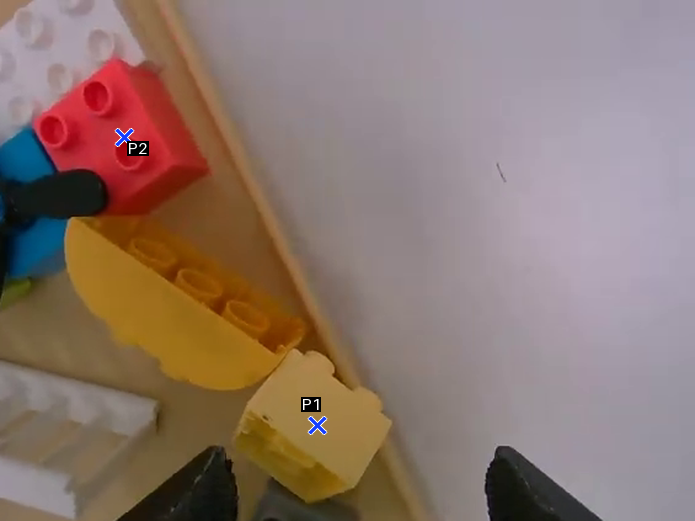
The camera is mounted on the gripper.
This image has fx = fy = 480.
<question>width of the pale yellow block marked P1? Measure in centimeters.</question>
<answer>My estimate is 3.3 centimeters.</answer>
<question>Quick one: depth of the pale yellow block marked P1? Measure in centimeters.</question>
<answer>11.8 centimeters or so.</answer>
